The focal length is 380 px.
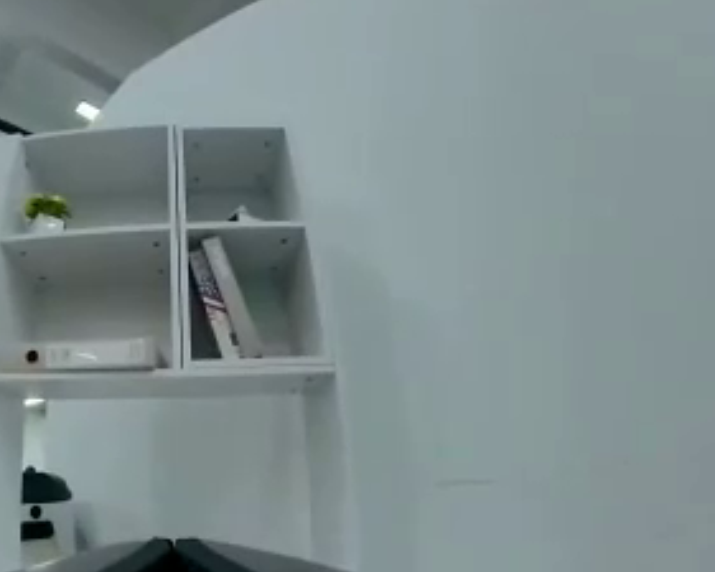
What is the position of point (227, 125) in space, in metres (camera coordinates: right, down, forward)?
(-0.294, -0.411, 0.912)

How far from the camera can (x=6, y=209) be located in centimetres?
61.0

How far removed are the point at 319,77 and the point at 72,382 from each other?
51.09 inches

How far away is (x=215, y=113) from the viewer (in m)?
1.619

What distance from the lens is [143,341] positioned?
0.595m

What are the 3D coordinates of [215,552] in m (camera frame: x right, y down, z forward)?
(-0.031, 0.069, 0.080)

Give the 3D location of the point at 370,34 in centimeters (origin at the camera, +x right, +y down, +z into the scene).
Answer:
(10.1, -87.0, 132.3)

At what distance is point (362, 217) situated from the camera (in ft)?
3.629

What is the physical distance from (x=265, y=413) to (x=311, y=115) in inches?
39.08

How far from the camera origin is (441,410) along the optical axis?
0.850 meters

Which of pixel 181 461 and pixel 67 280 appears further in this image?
pixel 181 461

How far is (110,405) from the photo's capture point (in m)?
1.313

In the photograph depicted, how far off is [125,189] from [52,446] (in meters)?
1.513

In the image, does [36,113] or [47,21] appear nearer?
[47,21]

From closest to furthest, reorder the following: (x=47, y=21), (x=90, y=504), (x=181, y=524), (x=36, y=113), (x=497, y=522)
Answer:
1. (x=497, y=522)
2. (x=181, y=524)
3. (x=90, y=504)
4. (x=47, y=21)
5. (x=36, y=113)

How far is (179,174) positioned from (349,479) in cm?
73.0

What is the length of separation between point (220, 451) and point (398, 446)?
21.55 inches

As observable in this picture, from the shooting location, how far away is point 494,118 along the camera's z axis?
1.028 metres

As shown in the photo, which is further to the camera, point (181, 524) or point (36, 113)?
point (36, 113)

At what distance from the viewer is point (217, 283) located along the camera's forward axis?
2.409 feet

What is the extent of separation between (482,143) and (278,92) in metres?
0.823

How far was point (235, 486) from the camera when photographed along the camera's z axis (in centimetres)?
97.9

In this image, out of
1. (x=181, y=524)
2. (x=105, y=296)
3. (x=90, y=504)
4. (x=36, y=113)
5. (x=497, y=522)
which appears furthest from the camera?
(x=36, y=113)
